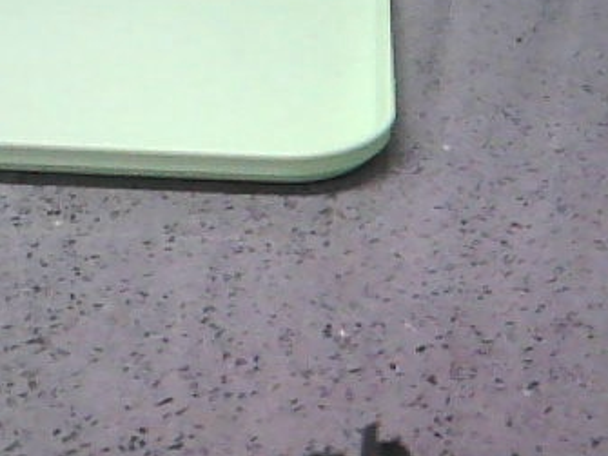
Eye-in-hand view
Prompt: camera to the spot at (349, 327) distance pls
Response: 22.1 cm

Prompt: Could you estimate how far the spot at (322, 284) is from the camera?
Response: 23.7 cm

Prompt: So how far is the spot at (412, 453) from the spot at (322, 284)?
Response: 6.3 cm

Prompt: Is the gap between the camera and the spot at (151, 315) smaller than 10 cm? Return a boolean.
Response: false

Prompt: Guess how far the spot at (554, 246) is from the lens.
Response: 25.2 cm

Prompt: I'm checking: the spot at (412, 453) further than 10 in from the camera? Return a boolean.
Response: false

